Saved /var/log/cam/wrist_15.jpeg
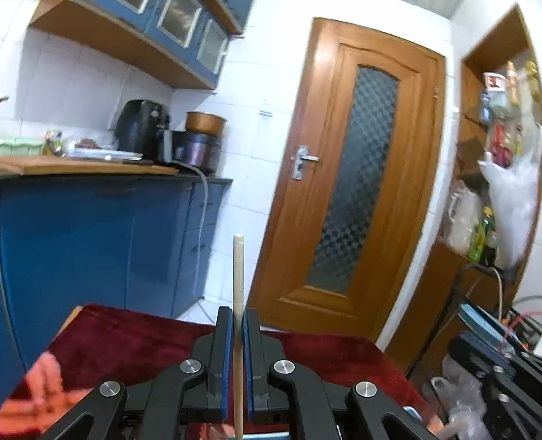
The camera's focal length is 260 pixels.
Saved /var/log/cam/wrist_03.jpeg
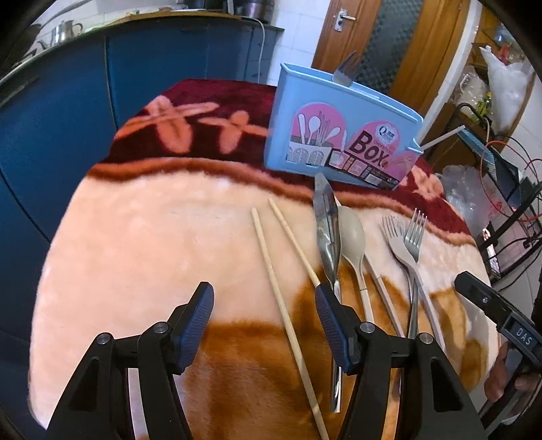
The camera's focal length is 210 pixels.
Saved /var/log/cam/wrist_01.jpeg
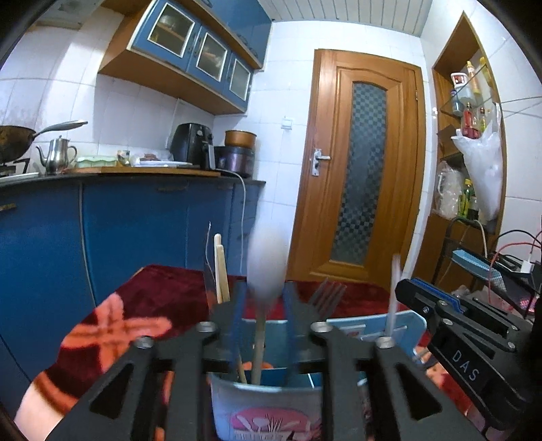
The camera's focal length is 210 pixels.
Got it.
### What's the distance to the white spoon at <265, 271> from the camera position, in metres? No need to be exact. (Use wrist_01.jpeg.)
0.1 metres

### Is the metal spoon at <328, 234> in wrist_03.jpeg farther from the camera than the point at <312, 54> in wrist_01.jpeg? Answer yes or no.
No

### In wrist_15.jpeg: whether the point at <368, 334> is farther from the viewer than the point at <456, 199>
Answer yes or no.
Yes

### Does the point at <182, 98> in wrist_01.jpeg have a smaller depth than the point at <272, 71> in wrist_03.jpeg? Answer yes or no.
Yes

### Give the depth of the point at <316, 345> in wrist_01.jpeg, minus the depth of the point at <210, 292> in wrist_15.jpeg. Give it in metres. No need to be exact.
-1.5 metres

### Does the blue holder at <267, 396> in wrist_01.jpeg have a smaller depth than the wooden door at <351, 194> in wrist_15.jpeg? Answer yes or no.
Yes

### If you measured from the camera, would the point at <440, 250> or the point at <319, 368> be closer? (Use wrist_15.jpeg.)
The point at <319, 368>

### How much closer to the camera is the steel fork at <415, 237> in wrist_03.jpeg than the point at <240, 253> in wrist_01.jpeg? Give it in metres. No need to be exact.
1.2 metres

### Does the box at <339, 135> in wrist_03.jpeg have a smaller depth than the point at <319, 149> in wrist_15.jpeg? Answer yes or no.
Yes

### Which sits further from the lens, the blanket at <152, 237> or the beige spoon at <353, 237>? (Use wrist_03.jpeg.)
The beige spoon

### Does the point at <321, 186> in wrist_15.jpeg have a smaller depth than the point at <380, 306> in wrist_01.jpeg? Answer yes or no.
No

